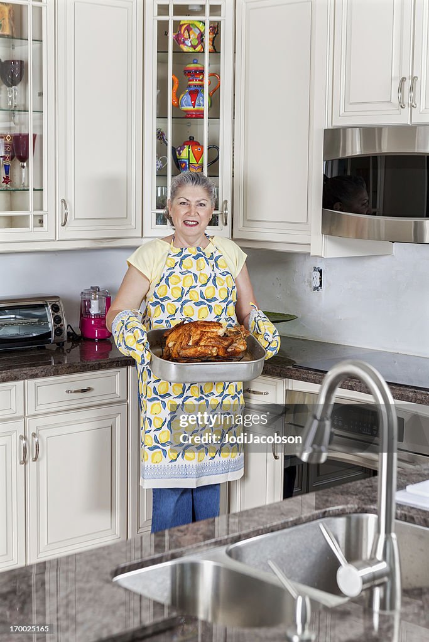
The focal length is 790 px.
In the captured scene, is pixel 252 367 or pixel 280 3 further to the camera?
pixel 280 3

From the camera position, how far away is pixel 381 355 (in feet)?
9.82

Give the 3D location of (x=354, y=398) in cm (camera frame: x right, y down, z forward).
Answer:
(46, 26, 261)

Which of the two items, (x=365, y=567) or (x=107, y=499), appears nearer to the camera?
(x=365, y=567)

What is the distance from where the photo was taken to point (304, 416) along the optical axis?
299cm

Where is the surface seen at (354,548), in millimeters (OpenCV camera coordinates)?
(248, 404, 1399)

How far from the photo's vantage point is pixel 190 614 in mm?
1198

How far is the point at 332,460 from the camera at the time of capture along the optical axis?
2.65 metres

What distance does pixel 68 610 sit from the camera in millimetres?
1036

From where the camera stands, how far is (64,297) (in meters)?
3.38

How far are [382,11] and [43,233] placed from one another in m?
1.41

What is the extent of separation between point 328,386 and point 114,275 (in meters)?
2.67

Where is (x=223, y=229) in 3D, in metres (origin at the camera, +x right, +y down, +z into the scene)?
(0.04, -0.37, 3.15)

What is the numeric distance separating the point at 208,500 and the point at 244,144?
137cm

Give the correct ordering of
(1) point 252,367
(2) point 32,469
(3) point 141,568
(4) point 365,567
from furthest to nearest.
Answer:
1. (2) point 32,469
2. (1) point 252,367
3. (3) point 141,568
4. (4) point 365,567

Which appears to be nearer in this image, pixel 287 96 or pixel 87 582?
pixel 87 582

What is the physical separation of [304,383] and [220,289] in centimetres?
45

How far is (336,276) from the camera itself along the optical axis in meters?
3.22

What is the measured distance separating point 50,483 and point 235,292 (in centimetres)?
96

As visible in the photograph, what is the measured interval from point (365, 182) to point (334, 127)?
0.91 feet

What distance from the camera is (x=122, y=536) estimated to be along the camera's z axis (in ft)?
10.0

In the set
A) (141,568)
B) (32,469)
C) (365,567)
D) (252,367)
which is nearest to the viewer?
(365,567)

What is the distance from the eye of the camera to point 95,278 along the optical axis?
3.48m
